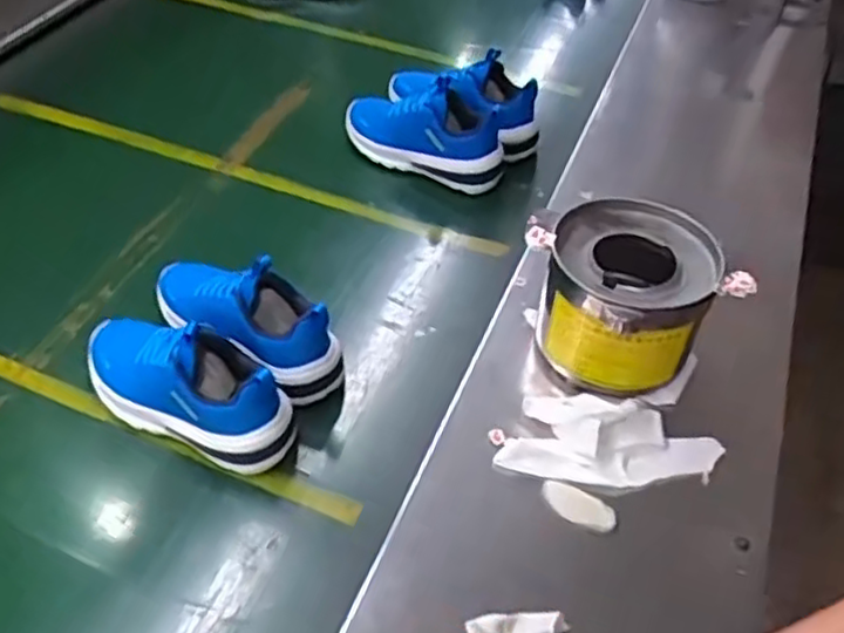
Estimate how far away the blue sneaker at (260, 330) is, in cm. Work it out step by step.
Edge pixels: (165, 266), (343, 380)
True size parallel to the image plane ≈ 18.8 cm
Apparent size = √((343 − 165)² + (380 − 266)²) = 211 px
Focal length ≈ 800 px
Distance = focal length × true size ÷ apparent size = 800 × 18.8 ÷ 211 = 71.3 cm
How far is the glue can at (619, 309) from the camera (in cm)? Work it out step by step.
Edge pixels: (630, 198), (630, 395)
True size parallel to the image plane ≈ 17.2 cm
Apparent size = 395 − 198 = 197 px
Distance = focal length × true size ÷ apparent size = 800 × 17.2 ÷ 197 = 69.8 cm
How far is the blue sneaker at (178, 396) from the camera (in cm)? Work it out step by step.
Edge pixels: (88, 340), (296, 434)
True size parallel to the image plane ≈ 18.8 cm
Apparent size = √((296 − 88)² + (434 − 340)²) = 228 px
Distance = focal length × true size ÷ apparent size = 800 × 18.8 ÷ 228 = 66.0 cm
